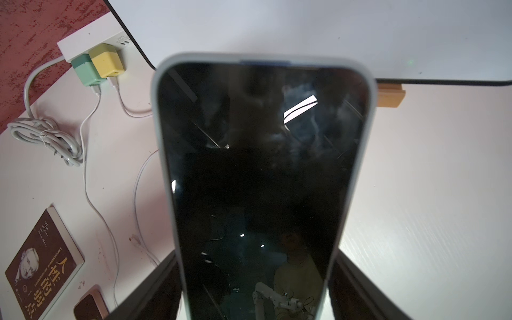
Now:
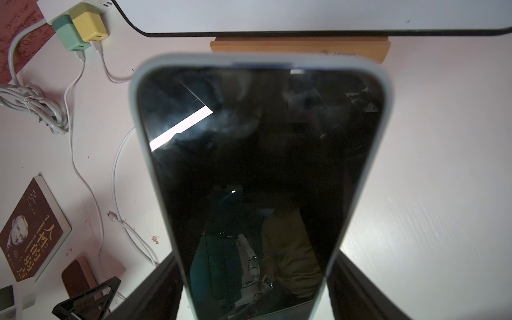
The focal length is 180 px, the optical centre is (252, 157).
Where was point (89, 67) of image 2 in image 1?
[105, 100]
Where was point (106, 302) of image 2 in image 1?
out of view
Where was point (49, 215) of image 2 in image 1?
[62, 247]
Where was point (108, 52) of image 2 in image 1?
[124, 86]
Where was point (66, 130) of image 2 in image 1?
[80, 161]
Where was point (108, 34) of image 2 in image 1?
[124, 70]
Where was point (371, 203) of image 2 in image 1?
[390, 234]
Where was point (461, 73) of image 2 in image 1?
[467, 111]
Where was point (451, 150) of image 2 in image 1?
[464, 183]
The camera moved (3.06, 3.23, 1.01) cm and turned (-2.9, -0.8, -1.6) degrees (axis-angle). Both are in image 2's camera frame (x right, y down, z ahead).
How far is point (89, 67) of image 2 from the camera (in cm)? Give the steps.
Match in image 1: (105, 100)
Lens distortion: small, but non-square pixels can throw off triangulation
Estimated depth ≈ 36.7 cm
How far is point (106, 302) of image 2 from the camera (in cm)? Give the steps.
Match in image 1: out of view, so can't triangulate
Estimated depth ≈ 28.6 cm
